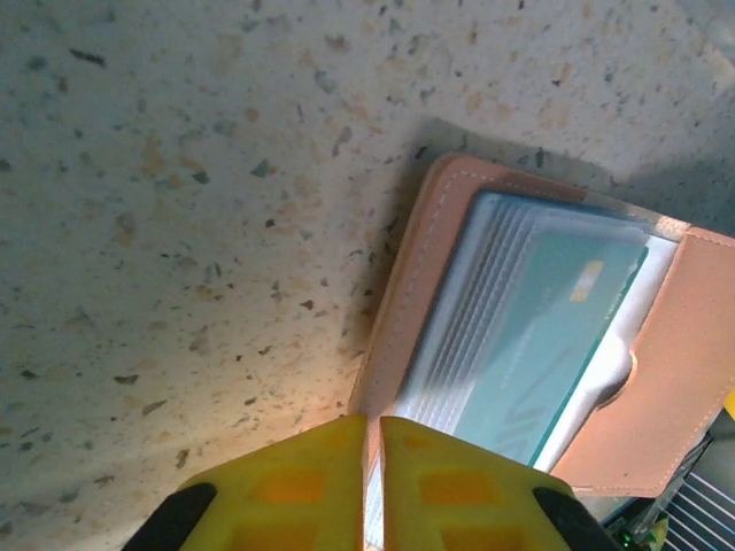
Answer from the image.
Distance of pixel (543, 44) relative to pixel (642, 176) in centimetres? Roughly 7.3cm in a straight line.
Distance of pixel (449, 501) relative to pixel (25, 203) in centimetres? Roughly 6.6cm in a straight line.
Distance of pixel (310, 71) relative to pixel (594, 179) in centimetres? Roughly 9.1cm in a straight line.
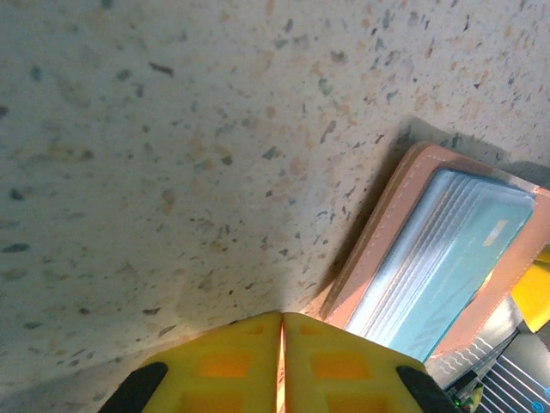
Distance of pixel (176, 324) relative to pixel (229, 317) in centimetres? Roughly 1.4cm in a straight line.
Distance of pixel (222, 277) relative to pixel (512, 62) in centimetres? Roughly 10.1cm in a straight line.
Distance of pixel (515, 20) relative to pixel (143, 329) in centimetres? Roughly 11.6cm in a straight line.
